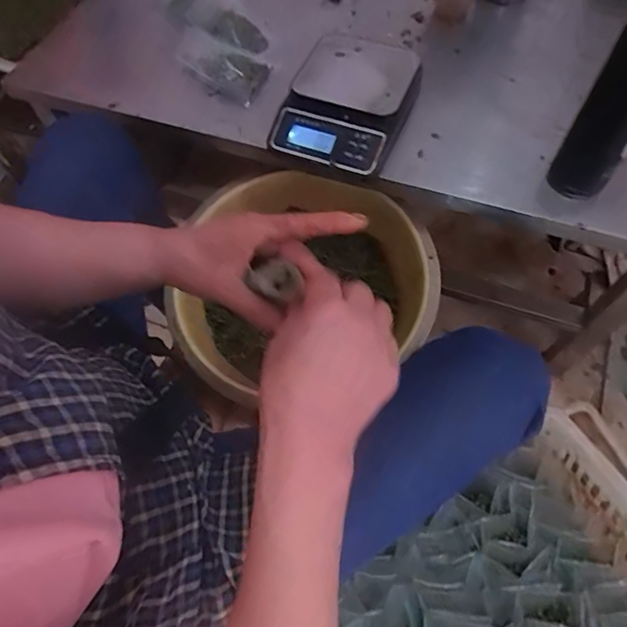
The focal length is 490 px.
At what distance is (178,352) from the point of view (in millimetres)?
645

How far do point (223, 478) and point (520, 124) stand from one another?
2.047 feet

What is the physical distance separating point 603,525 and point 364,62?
669 mm

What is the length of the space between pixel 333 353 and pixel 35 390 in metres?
0.16

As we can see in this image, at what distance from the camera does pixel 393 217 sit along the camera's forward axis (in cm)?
72.0

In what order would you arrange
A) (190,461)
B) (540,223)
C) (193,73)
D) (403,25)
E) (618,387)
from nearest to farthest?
(190,461)
(540,223)
(193,73)
(403,25)
(618,387)

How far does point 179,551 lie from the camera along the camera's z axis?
1.217 feet

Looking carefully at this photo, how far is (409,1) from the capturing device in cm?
84.6

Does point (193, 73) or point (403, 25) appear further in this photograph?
point (403, 25)

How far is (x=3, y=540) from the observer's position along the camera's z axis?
0.18 meters

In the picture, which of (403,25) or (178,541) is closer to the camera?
(178,541)

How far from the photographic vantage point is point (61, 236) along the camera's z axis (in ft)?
1.31

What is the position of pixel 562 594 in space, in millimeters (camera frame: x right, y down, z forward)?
(262, 296, 516)

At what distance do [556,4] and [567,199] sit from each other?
0.49 metres

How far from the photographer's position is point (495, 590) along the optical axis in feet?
1.77

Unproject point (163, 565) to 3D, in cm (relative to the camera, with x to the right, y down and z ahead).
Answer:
(-10.9, 18.3, 35.5)

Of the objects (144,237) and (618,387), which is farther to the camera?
(618,387)

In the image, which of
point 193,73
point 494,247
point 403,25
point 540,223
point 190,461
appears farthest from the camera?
point 494,247

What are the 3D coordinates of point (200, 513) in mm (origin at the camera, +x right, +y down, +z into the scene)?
(-92, 162, 397)

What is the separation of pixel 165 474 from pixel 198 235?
0.19 m

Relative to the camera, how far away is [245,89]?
0.71m

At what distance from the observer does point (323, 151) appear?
64.0 centimetres

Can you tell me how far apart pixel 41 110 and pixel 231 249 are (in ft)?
2.09
